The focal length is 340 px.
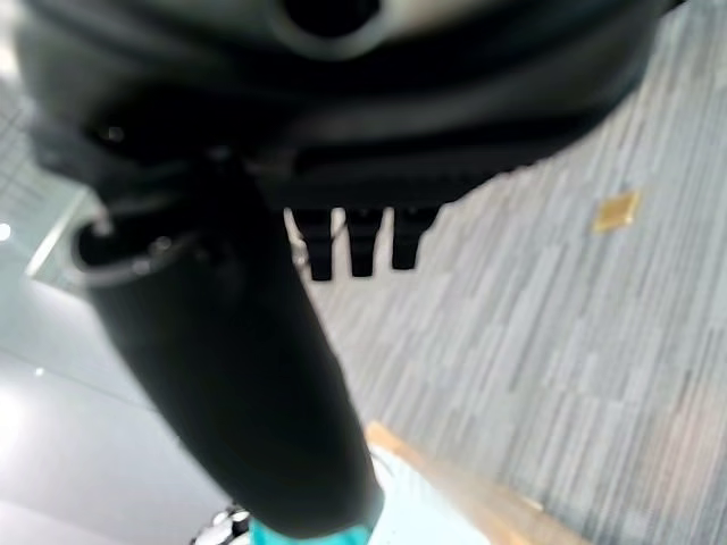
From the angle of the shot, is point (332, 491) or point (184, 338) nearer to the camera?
point (184, 338)

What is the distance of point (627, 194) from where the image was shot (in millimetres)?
985

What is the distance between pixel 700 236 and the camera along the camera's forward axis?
74.5cm

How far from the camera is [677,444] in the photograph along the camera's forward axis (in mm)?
614

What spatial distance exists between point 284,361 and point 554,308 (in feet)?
3.737

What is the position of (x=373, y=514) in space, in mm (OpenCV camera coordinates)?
(4, 68, 102)

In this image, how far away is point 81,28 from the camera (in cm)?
4.4

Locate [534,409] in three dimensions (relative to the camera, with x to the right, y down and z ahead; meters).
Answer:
(0.475, 0.342, 0.934)

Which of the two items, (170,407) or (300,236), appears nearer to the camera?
(170,407)

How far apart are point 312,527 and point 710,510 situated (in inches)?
30.75

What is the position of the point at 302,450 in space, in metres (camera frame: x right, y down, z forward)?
(-0.013, 0.037, 0.077)

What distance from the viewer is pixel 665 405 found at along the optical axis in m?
0.661

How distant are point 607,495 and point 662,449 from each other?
0.469 ft

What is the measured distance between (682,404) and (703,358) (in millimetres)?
97

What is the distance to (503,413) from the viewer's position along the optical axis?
3.366ft

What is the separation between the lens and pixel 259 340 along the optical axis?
0.211 feet

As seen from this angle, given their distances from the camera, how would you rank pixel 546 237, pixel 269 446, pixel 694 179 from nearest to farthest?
pixel 269 446 → pixel 694 179 → pixel 546 237

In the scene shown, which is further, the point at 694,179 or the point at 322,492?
the point at 694,179

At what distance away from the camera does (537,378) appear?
0.969 meters

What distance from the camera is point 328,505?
8.8cm

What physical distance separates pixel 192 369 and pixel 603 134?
1.541 meters

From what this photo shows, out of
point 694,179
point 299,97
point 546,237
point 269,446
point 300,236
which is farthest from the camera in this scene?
point 546,237

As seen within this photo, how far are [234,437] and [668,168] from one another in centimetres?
122.5
